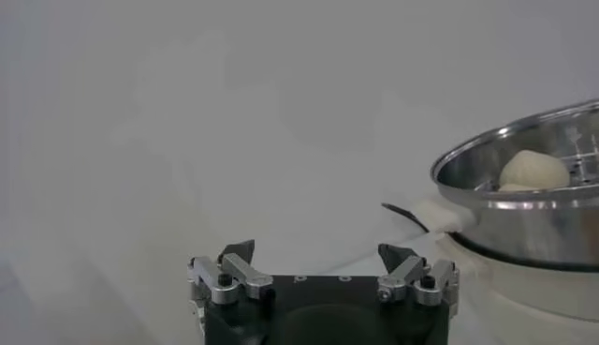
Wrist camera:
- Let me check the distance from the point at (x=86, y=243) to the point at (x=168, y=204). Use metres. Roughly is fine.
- 0.18 m
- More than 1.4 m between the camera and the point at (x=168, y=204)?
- no
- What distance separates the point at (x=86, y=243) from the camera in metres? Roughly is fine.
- 0.62 m
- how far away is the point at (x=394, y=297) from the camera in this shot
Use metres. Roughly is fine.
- 0.15 m
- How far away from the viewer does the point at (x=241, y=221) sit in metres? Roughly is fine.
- 0.65 m
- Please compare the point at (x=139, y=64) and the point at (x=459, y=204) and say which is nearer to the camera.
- the point at (x=459, y=204)
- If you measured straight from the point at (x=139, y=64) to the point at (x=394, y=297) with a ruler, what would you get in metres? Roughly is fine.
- 0.62 m
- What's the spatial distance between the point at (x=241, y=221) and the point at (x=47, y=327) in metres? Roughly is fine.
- 0.46 m
